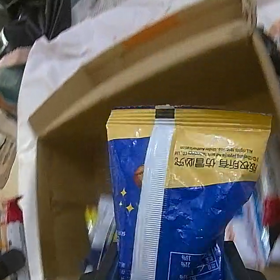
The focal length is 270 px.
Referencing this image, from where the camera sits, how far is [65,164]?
1.215 feet

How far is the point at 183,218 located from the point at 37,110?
317 mm

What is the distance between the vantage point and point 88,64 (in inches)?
18.38

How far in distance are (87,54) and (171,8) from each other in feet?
0.785

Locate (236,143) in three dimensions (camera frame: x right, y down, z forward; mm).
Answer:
(38, 1, 102)

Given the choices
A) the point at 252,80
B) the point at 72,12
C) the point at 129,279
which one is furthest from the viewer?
the point at 72,12

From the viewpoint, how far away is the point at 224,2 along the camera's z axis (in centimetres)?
34.0

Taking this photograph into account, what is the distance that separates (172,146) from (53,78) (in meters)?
0.595

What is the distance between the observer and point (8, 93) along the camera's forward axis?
61.9 centimetres

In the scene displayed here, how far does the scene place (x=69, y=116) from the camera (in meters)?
0.310

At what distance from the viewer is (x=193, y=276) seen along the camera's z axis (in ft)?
0.322

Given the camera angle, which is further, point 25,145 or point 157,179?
point 25,145

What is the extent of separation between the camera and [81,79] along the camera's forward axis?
0.464 m

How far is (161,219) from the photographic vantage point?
0.101 m

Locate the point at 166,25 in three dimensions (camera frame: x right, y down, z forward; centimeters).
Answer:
(3.6, -17.6, 38.9)

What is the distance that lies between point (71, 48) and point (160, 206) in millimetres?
670

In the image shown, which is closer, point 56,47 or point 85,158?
point 85,158

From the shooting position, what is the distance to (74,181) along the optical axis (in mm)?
372

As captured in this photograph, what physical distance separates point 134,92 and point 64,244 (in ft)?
0.670

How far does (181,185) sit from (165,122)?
0.085 feet

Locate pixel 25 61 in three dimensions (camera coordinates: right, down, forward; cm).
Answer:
(-30.3, -21.4, 65.9)

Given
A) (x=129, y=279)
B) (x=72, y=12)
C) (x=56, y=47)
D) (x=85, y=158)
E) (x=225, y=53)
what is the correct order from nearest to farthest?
(x=129, y=279) < (x=225, y=53) < (x=85, y=158) < (x=56, y=47) < (x=72, y=12)

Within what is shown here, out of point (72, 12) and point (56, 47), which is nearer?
point (56, 47)
